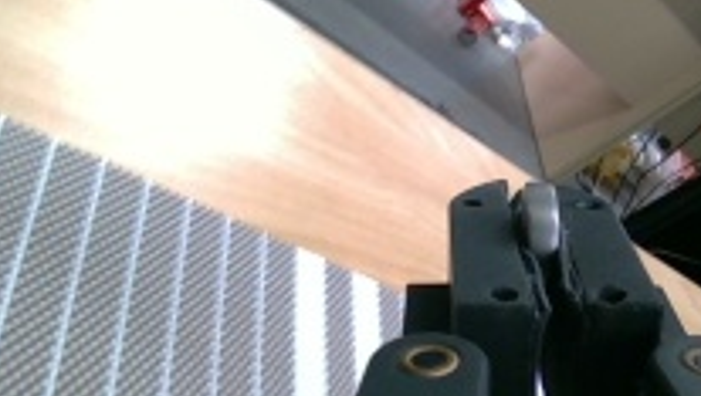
Between the surface at (401,66) and the surface at (137,184), which is at greater depth?
Answer: The more distant is the surface at (401,66).
From where this photo was taken, how far away is the surface at (546,106)?
Answer: Maybe 2.19 m.
Give the depth of the surface at (45,79) relative to the camera.
Answer: Roughly 0.21 m from the viewpoint.
Measured from the camera, is the surface at (479,15) farther than the surface at (645,96)? Yes or no?
Answer: Yes
Please report the distance between the lens and the surface at (194,319).
Answer: About 0.20 m.
For the log: distance between the surface at (401,66) and the surface at (194,319)?
Answer: They're about 1.67 m apart.
